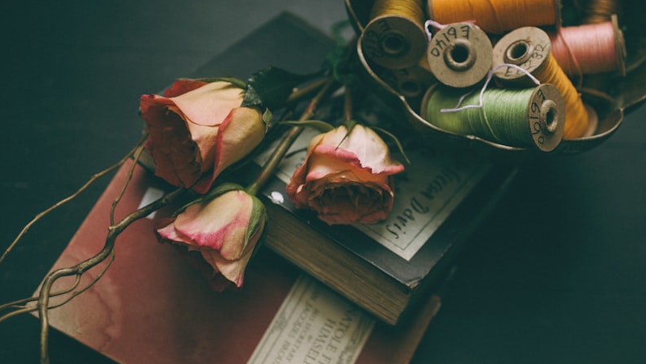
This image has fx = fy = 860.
distance camera the yellow thread spool at pixel [544, 71]
Tell me briefly.
Close to 0.403 m.

open gripper how much for the yellow thread spool at pixel [544, 71]? Answer in a sentence.
I'd say 0.028 m.

What's the z-distance of the hardbound book at pixel [414, 214] from the camera? Tell me briefly.
0.439 m from the camera.

Can u tell how long the green thread spool at pixel [499, 115] is
Tell me briefly.
0.065 m end to end.

